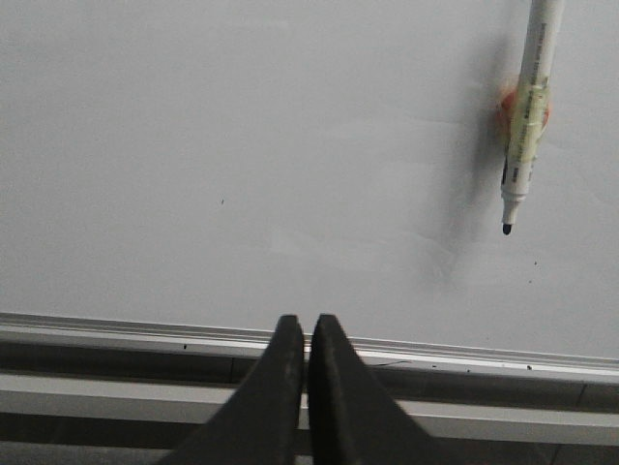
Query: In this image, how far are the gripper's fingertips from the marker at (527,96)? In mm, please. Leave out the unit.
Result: 198
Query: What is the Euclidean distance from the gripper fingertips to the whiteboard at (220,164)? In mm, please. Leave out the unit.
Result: 169
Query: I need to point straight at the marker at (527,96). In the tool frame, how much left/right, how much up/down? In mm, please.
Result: right: 115 / up: 41
